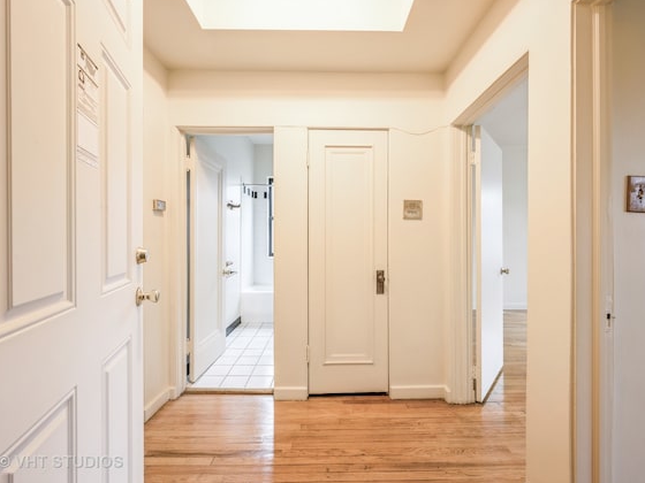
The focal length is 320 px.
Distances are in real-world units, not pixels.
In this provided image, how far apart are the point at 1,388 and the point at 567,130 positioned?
5.56 feet

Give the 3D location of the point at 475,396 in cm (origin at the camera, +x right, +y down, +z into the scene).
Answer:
(110, 112, 227)

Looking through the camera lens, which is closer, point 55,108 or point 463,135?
point 55,108

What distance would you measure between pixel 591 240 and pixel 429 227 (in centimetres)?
123

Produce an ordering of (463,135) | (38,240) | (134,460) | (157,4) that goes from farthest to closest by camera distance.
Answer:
(463,135), (157,4), (134,460), (38,240)

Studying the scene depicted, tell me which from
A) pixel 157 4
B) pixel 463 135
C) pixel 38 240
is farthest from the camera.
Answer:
pixel 463 135

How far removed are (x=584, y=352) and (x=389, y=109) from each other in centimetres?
190

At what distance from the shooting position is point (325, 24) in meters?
1.94

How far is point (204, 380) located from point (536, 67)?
2.97 meters

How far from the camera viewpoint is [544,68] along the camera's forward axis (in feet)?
4.25

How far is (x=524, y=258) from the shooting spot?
193 inches

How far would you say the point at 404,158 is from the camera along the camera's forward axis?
7.74ft

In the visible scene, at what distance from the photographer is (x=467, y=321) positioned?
224cm

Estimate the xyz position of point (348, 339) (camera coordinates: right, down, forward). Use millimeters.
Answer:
(196, 740, 2384)

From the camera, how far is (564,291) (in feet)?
3.90

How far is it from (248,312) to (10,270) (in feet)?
13.4

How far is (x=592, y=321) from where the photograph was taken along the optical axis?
1144 millimetres

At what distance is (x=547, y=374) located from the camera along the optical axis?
4.22 feet

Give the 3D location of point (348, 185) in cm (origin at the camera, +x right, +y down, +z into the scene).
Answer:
(19, -42, 237)

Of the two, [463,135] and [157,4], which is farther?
[463,135]

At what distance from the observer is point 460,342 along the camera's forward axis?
7.39ft

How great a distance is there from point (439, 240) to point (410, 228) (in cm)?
24
